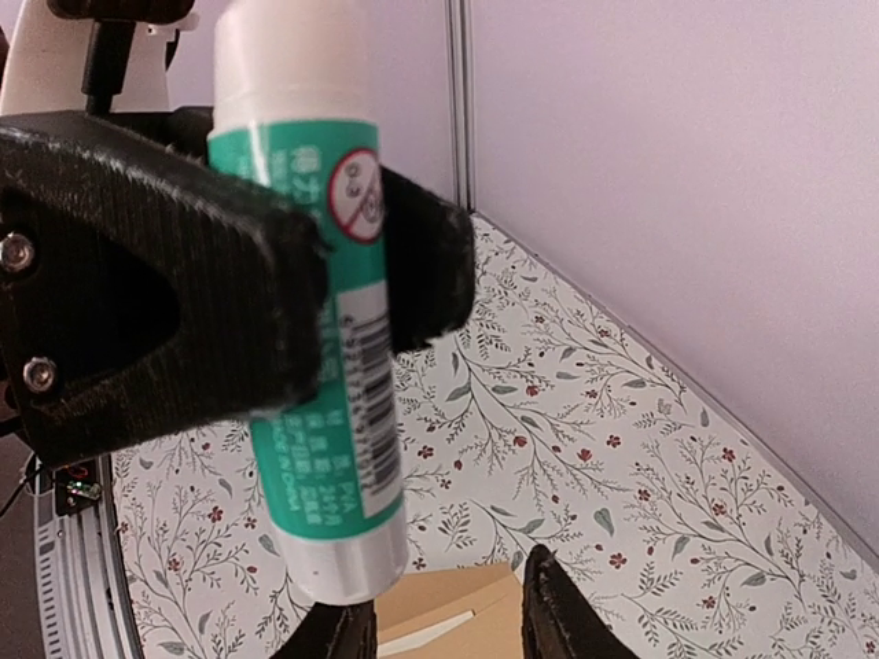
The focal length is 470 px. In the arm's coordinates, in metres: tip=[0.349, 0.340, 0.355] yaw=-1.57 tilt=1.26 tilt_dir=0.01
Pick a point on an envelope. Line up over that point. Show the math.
Envelope: pixel (453, 604)
Where the gripper would land: (447, 566)
Offset right in the image ~ -0.008 m
Offset up in the image ~ 0.072 m (as if seen from straight overhead; perspective puts the point's pixel below the landing spot)
Image right, in the arm's axes = (cos(yaw), sin(yaw)) = (cos(-1.57), sin(-1.57)) = (0.001, -1.000)
Image up, in the arm's axes = (-sin(yaw), cos(yaw)) = (1.000, 0.001)
Move = offset right * image right + offset up * image up = -0.008 * (0.001, -1.000) + 0.072 * (1.000, 0.001) = (0.072, 0.008) m
Goal = tip + move = (0.349, 0.340) + (0.072, 0.008) = (0.421, 0.348) m
Length of the move = sqrt(0.072**2 + 0.008**2) = 0.072 m
Lined up to begin with (within 0.02 m)? 0.072 >= 0.02, so no
